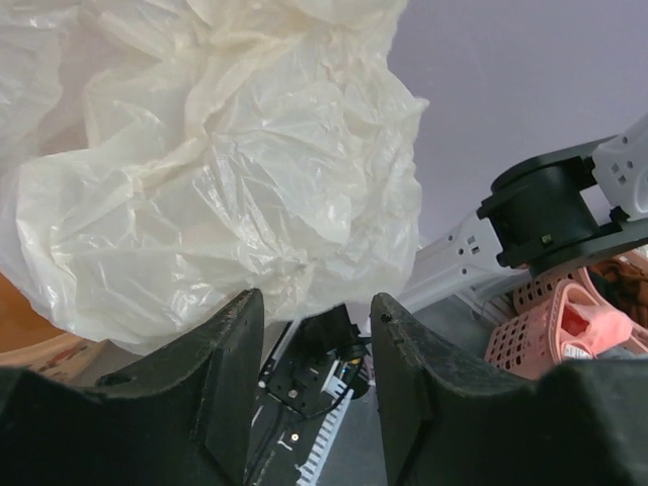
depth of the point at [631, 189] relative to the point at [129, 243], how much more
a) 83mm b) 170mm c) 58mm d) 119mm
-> b
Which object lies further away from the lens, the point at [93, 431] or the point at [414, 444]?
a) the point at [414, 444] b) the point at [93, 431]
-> a
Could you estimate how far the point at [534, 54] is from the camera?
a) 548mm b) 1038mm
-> a
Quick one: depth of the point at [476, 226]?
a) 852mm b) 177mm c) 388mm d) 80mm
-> c
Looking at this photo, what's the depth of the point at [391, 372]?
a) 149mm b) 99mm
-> b
